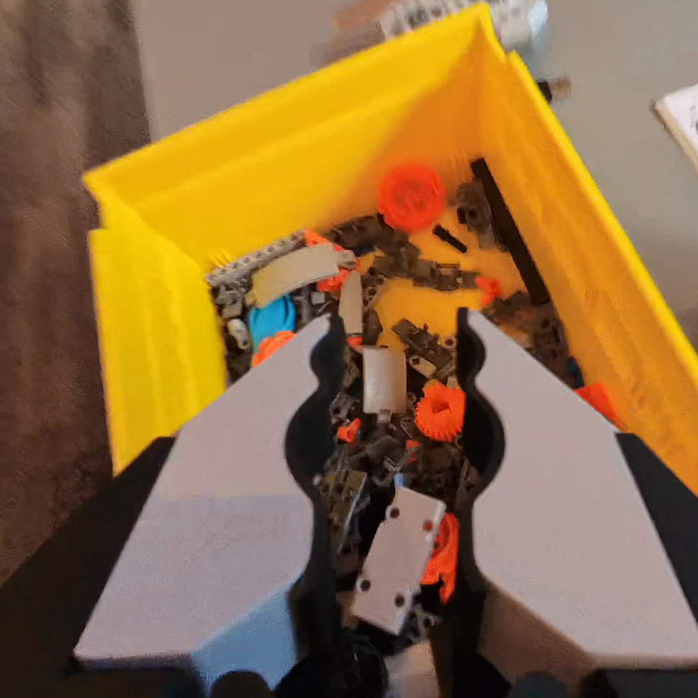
<question>closer one? point (568, 652) / point (407, 498)</question>
<answer>Point (568, 652).</answer>
<question>Based on this photo, what's the distance between point (140, 598) and the yellow bin at (638, 337)? A rough figure will do.</question>
<answer>0.20 m.</answer>
<question>Tell me if point (230, 77) is nearer to the camera than 0.3 m. Return a boolean.</question>
<answer>False</answer>
<question>Check whether the yellow bin at (638, 337) lies at a greater depth than point (654, 523). Return a boolean.</question>
<answer>True</answer>
